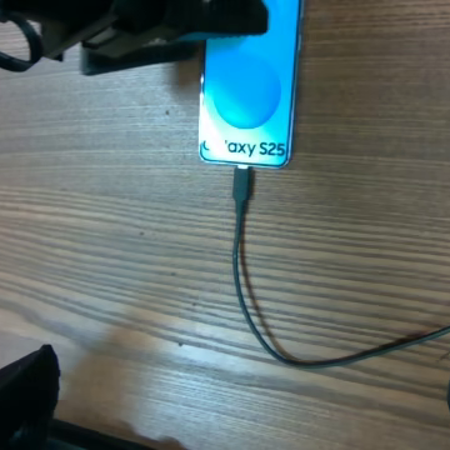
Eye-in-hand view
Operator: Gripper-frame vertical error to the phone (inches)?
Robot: up: 1.6 in
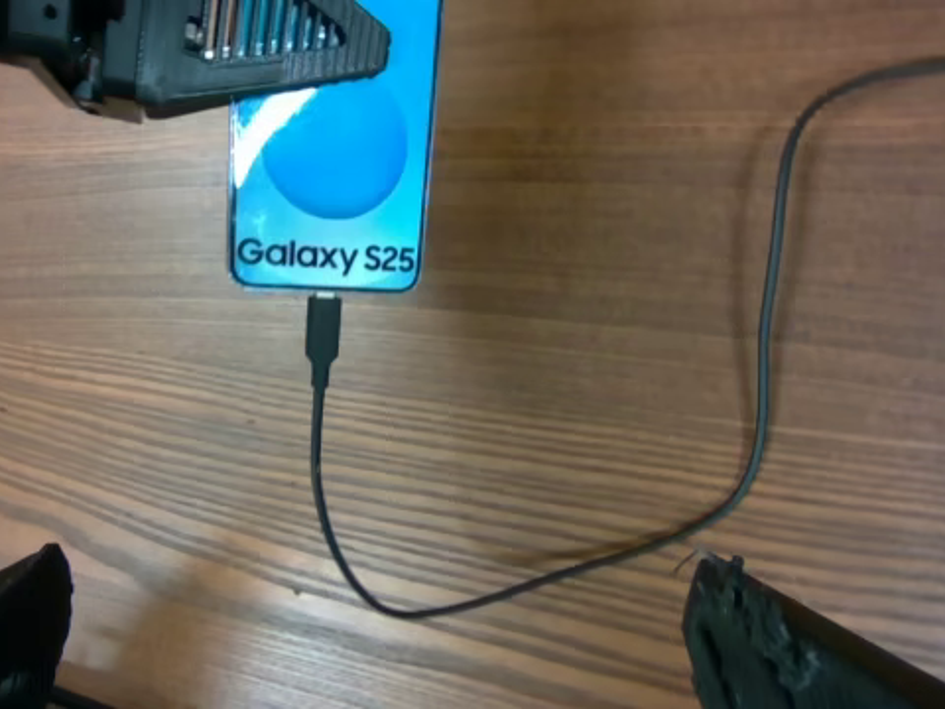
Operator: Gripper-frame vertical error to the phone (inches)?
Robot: up: 1.9 in
